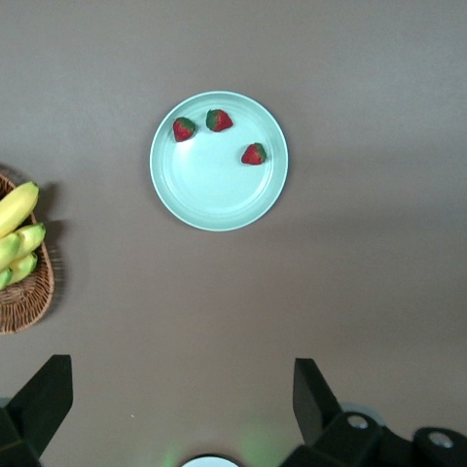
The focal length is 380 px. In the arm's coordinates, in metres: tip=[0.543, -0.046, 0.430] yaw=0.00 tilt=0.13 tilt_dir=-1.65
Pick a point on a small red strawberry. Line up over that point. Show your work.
Small red strawberry: pixel (183, 126)
Spot straight below the gripper: (203, 219)
Gap right in the picture ~ -0.025 m
Gap up in the picture ~ 0.134 m
Picture right, in the arm's axes = (cos(yaw), sin(yaw)) = (cos(0.00), sin(0.00)) = (1.000, 0.000)
Picture up, in the arm's axes = (-sin(yaw), cos(yaw)) = (0.000, 1.000)
Move = gap right * picture right + gap up * picture up = -0.025 * (1.000, 0.000) + 0.134 * (0.000, 1.000) = (-0.025, 0.134) m
New position = tip + move = (0.543, -0.046) + (-0.025, 0.134) = (0.518, 0.088) m
Distance to move = sqrt((-0.025)**2 + 0.134**2) = 0.136 m
Lined up already (within 0.02 m)? 0.136 >= 0.02, so no
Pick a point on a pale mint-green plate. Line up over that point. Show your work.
Pale mint-green plate: pixel (218, 194)
Spot straight below the gripper: (203, 219)
Gap right in the picture ~ 0.023 m
Gap up in the picture ~ 0.037 m
Picture right, in the arm's axes = (cos(yaw), sin(yaw)) = (cos(0.00), sin(0.00)) = (1.000, 0.000)
Picture up, in the arm's axes = (-sin(yaw), cos(yaw)) = (0.000, 1.000)
Move = gap right * picture right + gap up * picture up = 0.023 * (1.000, 0.000) + 0.037 * (0.000, 1.000) = (0.023, 0.037) m
New position = tip + move = (0.543, -0.046) + (0.023, 0.037) = (0.566, -0.009) m
Distance to move = sqrt(0.023**2 + 0.037**2) = 0.044 m
Lined up already (within 0.02 m)? 0.044 >= 0.02, so no
